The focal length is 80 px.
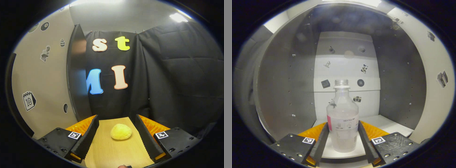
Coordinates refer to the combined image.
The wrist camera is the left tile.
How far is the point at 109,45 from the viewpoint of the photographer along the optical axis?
84.6cm

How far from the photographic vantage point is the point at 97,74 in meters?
0.813

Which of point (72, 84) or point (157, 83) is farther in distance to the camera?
point (157, 83)

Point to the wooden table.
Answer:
(112,153)

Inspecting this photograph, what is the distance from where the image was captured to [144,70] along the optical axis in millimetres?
845

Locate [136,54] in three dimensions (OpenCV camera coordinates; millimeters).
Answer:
(315, -437, 855)

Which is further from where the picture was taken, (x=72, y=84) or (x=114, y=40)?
(x=114, y=40)

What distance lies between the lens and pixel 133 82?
0.866 meters

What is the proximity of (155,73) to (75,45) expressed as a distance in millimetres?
808

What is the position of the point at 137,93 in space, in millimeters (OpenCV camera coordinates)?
(314, 138, 868)

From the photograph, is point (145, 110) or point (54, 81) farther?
point (145, 110)

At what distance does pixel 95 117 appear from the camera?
0.443 feet

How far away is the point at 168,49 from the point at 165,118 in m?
0.855

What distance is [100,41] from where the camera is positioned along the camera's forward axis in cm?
82.8

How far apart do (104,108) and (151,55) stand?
3.028ft

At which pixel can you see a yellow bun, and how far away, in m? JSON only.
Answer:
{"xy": [120, 132], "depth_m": 0.415}

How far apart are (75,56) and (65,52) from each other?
0.330 feet

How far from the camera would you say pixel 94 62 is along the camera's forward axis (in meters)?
0.817

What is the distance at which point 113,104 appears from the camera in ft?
2.784
